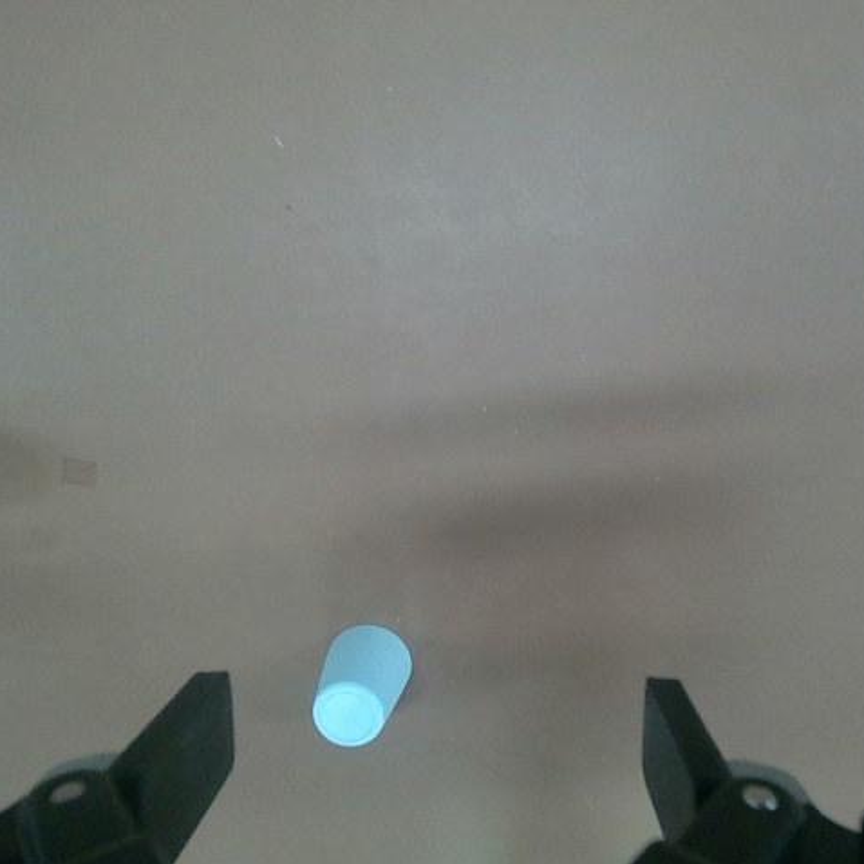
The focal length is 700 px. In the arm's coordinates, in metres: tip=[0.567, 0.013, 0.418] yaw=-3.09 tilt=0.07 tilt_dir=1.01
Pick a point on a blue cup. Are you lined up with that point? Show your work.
Blue cup: at (367, 667)
Going straight down, the gripper lands at: (493, 419)
Error right in the image ≈ -0.103 m
Error up in the image ≈ -0.194 m
Image right, in the arm's axes = (cos(yaw), sin(yaw)) = (cos(-3.09), sin(-3.09)) = (-0.999, -0.052)
Image up, in the arm's axes = (-sin(yaw), cos(yaw)) = (0.052, -0.999)
Move = error right × image right + error up × image up = -0.103 × (-0.999, -0.052) + (-0.194) × (0.052, -0.999) = (0.093, 0.199) m
New position = tip + move = (0.567, 0.013) + (0.093, 0.199) = (0.660, 0.212) m
Distance to move = √(0.093² + 0.199²) = 0.220 m
Lined up (within 0.02 m)? 0.220 ≥ 0.02, so no
